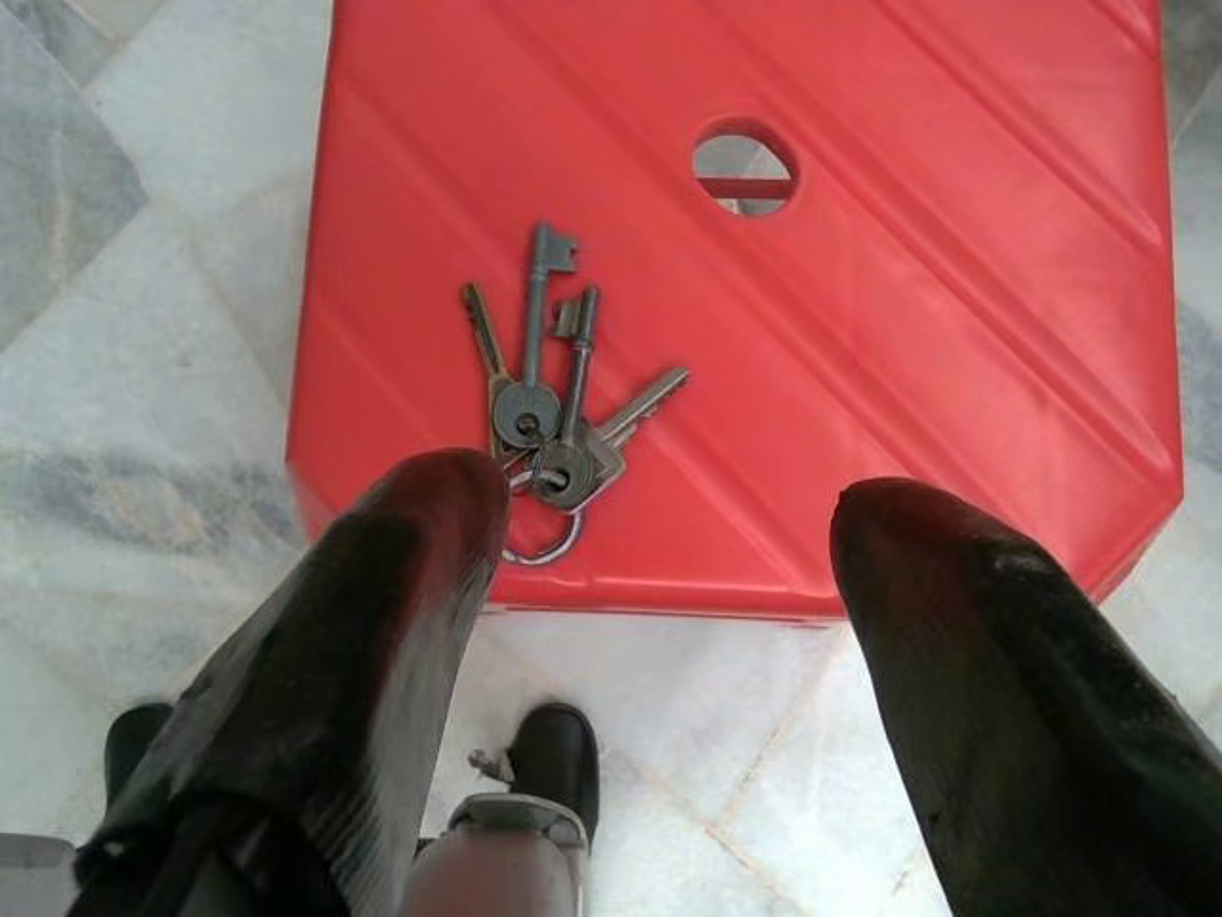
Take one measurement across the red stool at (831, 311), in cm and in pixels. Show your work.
Physical span ≈ 25.6 cm
Edge pixels: (302, 311), (1173, 311)
Span in pixels = 1173 − 302 = 871 px
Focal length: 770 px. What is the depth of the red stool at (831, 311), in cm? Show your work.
Distance = focal length × physical span / span in pixels = 770 × 25.6 / 871 = 22.6 cm
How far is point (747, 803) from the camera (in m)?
0.60
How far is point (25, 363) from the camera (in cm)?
64.4
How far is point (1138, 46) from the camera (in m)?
0.23
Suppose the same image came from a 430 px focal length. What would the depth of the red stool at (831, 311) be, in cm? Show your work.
Distance = focal length × physical span / span in pixels = 430 × 25.6 / 871 = 12.6 cm
